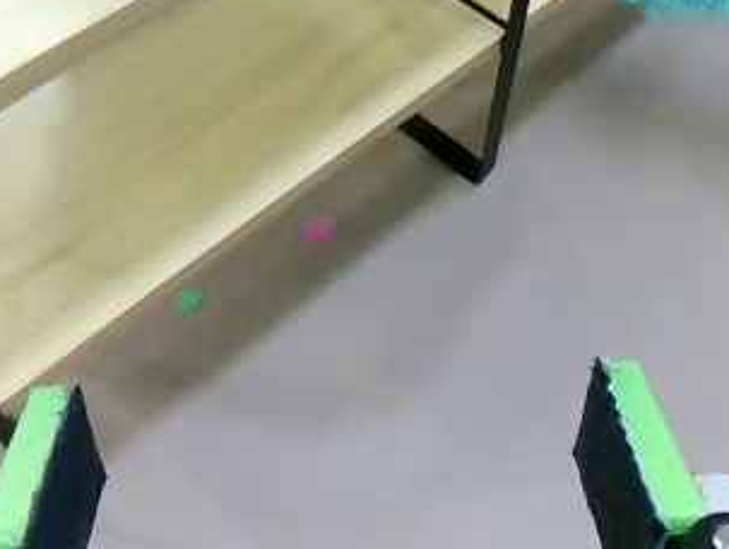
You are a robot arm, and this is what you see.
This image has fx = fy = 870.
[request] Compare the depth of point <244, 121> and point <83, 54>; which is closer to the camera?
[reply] Point <83, 54>
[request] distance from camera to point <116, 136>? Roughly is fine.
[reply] 51 cm
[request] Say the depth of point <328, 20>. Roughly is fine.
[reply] 56 cm
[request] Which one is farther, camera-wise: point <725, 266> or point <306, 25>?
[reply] Point <725, 266>
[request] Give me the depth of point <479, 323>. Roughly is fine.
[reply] 63 cm
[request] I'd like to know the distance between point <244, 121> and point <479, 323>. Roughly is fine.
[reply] 23 cm
